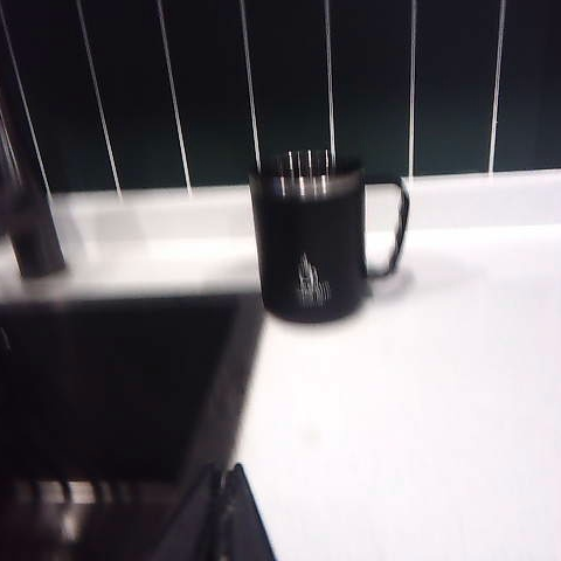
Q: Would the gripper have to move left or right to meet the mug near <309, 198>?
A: From what I can see, right.
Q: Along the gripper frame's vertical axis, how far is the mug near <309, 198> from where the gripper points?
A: Go 6 cm down.
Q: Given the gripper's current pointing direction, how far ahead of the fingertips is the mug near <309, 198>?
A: The mug near <309, 198>: 28 cm.
